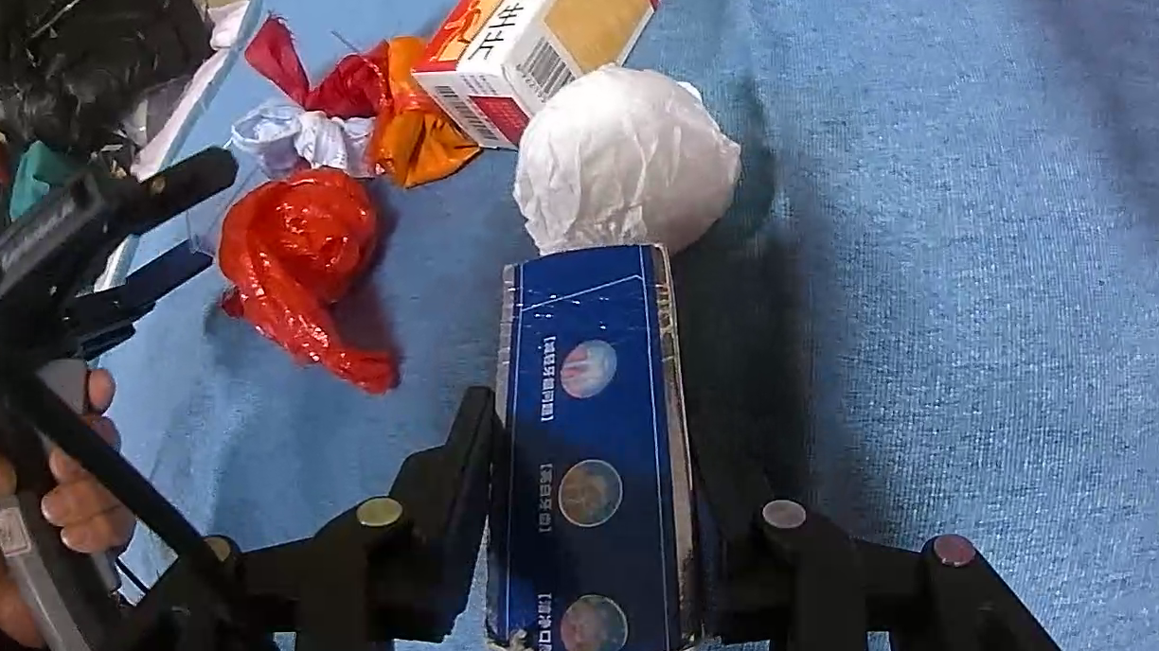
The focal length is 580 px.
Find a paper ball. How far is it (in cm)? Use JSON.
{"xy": [627, 160], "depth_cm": 13.0}
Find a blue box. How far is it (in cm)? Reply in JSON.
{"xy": [594, 434], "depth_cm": 9.6}
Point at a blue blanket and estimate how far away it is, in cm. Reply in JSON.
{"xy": [991, 245], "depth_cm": 12.1}
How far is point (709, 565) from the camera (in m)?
0.075
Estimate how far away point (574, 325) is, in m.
0.110
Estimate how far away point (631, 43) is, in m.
0.207
